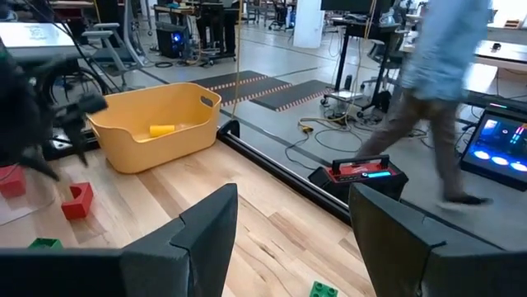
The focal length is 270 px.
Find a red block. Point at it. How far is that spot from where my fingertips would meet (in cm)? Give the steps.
Where the fingertips would meet: pixel (292, 195), depth ≈ 10.9 cm
Red block: pixel (76, 209), depth ≈ 44.5 cm
Forward = object depth - fingertip depth = 44.5 - 10.9 = 33.6 cm
Right of the fingertips ≈ -33.0 cm
Down from the fingertips ≈ 8.0 cm
Total distance = sqrt(forward^2 + right^2 + down^2) = sqrt(33.6^2 + (-33.0)^2 + 8.0^2) = 47.8 cm
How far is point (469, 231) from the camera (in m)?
1.697
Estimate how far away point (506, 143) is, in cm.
218.1
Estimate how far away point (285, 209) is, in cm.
50.4
